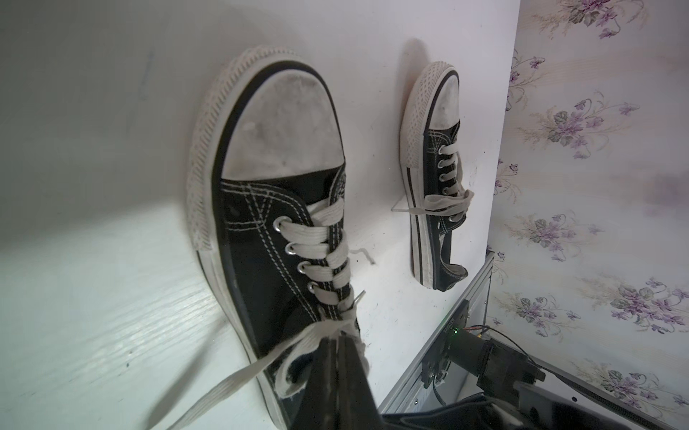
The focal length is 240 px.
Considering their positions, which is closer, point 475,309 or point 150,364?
point 150,364

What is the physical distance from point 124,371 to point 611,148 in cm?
78.0

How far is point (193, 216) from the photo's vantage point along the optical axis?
11.3 centimetres

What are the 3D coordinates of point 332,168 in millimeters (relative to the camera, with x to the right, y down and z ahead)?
(-4, -22, 133)

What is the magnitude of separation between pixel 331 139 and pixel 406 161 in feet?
0.456

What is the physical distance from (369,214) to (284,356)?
13.4cm

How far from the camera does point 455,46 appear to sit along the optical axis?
0.297 metres

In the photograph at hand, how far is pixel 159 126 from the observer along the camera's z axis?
0.110 meters

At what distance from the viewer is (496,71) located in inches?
16.63

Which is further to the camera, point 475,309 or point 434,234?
point 475,309

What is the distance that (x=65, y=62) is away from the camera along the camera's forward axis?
8.8 centimetres

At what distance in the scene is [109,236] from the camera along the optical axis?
4.16 inches

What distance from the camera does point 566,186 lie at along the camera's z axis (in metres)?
0.551

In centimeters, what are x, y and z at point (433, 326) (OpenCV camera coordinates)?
(16.7, 19.3, 43.2)

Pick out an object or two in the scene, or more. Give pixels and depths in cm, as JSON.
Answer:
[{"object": "sneaker", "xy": [261, 223], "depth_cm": 12.1}]

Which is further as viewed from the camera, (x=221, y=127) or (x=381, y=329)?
(x=381, y=329)

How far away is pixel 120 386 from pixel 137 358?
1.3cm

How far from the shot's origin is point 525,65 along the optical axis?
0.543m
